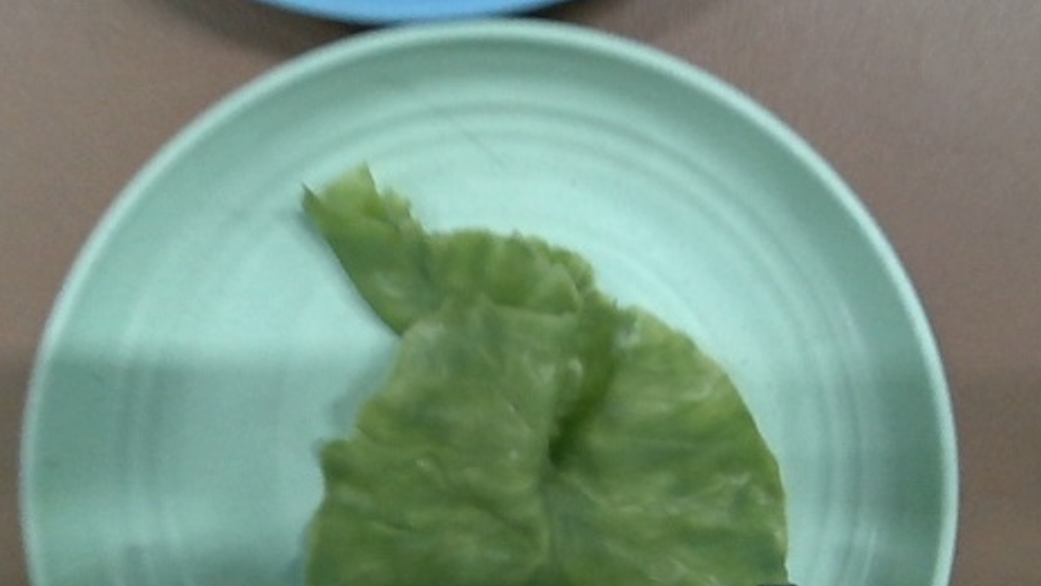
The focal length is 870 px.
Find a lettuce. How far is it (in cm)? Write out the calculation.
Pixel: (547, 531)
Edges: (322, 463), (772, 461)
Apparent size = sqrt((772 - 322)**2 + (463 - 461)**2) = 450 px
True size ~ 10.1 cm
Distance = focal length * true size / apparent size = 870 * 10.1 / 450 = 19.5 cm
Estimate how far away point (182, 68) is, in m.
0.207
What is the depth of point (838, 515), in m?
0.196
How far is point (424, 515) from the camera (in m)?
0.191
